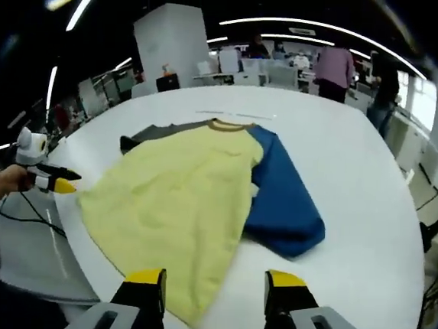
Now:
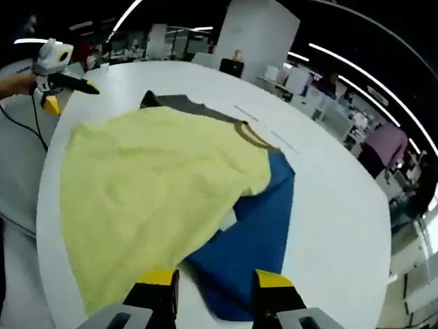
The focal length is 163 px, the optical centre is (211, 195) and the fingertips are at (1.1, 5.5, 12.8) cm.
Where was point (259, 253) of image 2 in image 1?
[290, 199]
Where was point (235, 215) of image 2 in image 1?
[254, 184]
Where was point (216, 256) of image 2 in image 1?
[265, 215]
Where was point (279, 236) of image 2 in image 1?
[295, 181]
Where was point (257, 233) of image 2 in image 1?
[278, 186]
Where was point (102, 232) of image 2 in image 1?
[164, 255]
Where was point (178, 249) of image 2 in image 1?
[234, 226]
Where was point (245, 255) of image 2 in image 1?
[284, 205]
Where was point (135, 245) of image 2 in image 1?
[198, 248]
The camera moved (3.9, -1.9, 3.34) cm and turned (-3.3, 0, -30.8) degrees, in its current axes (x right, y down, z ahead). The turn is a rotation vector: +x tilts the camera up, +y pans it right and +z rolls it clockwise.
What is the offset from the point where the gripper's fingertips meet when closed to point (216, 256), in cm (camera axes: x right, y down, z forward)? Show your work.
Match in image 1: (265, 215)
Lens distortion: small
Without the rotation = (265, 215) rotated by (3.3, 0, 30.8) degrees = (249, 230)
Shift in x = 249 - 216 = 33 px
Pixels from centre = 249 - 211 = 38 px
Depth = (focal length * move right - pixels from centre * move ahead) / shift = (163 * 3.9 - 38 * 3.34) / 33 = (635.7 - 126.92) / 33 = 508.78 / 33 = 15.4 cm
Right of the camera ~ 0.5 cm
Down from the camera ~ 6.0 cm
Offset = (right, down, depth) - fingertips = (0.5, 6.0, 15.4) - (1.1, 5.5, 12.8) = (-0.6, 0.5, 2.6) cm
Is that point where the fingertips would close? no
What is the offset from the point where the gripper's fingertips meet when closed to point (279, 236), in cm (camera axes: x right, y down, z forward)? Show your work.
Match in image 1: (295, 181)
Lens distortion: small
Without the rotation = (295, 181) rotated by (3.3, 0, 30.8) degrees = (293, 217)
Shift in y = 217 - 236 = -19 px
Pixels from centre = 217 - 195 = 22 px
Depth = (focal length * move down - pixels from centre * move ahead) / shift = (163 * (-1.9) - 22 * 3.34) / (-19) = (-309.7 - 73.48) / (-19) = -383.18 / (-19) = 20.2 cm
Right of the camera ~ 9.2 cm
Down from the camera ~ 5.5 cm
Offset = (right, down, depth) - fingertips = (9.2, 5.5, 20.2) - (1.1, 5.5, 12.8) = (8.1, 0.0, 7.4) cm
Is that point where the fingertips would close? no
